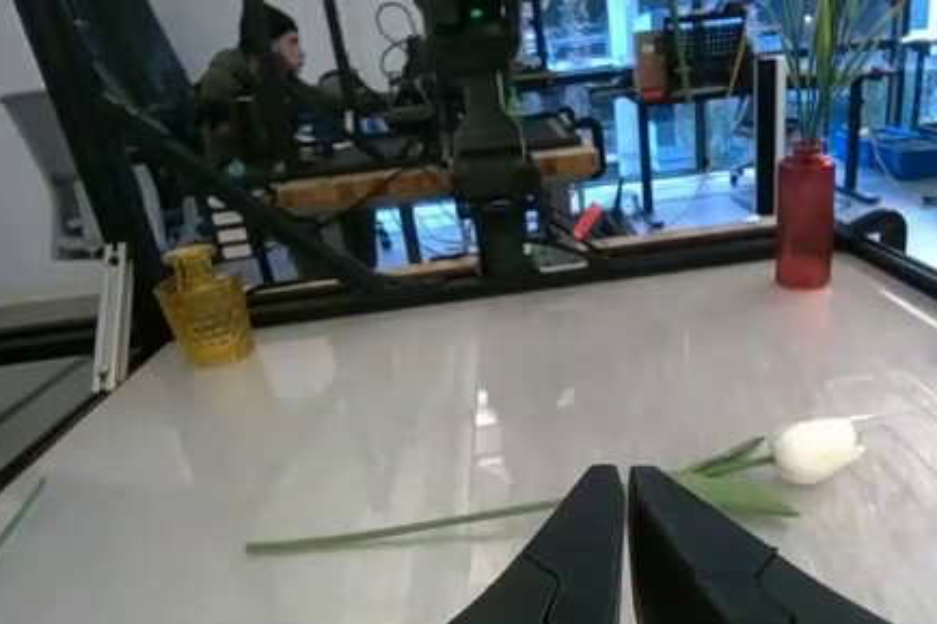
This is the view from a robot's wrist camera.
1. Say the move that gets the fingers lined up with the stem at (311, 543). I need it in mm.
Left by 153 mm, down by 158 mm
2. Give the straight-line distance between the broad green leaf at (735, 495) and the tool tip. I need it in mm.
271 mm
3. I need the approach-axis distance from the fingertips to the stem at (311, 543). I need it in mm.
228 mm
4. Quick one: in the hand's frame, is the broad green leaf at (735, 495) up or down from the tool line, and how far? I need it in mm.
Down by 127 mm
